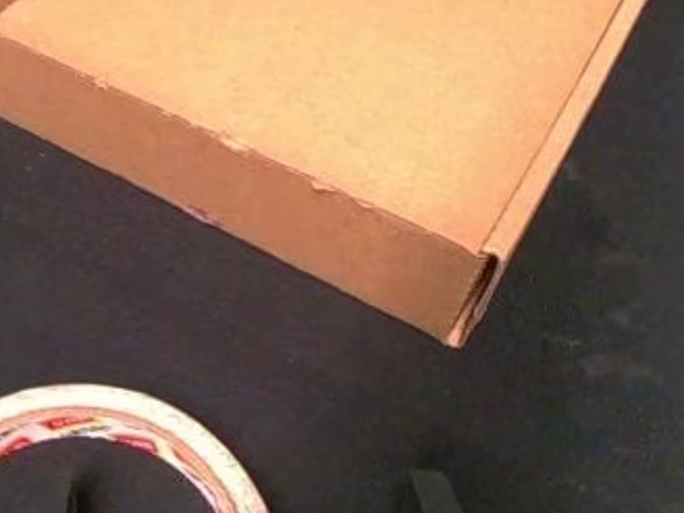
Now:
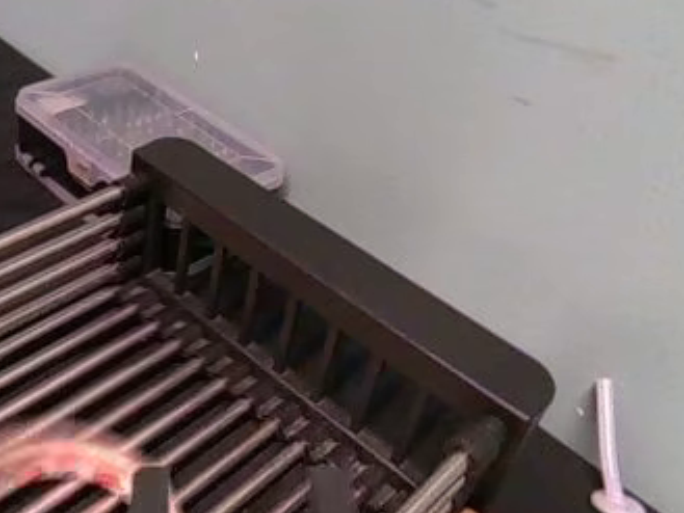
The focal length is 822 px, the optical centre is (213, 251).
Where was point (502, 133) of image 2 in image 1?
out of view
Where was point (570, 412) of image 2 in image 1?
out of view
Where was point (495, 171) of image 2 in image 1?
out of view
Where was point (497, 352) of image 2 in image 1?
out of view
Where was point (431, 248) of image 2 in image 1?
out of view
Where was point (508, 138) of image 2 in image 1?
out of view
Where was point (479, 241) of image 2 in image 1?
out of view
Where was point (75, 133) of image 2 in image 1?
out of view
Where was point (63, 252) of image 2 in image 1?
out of view
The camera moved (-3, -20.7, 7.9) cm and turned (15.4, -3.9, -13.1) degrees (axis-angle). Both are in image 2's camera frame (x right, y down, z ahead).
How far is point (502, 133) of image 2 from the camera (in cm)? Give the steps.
In image 1: out of view, so can't triangulate
Estimated depth ≈ 36.7 cm
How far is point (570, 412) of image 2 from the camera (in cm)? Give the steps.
In image 1: out of view, so can't triangulate
Estimated depth ≈ 38.9 cm
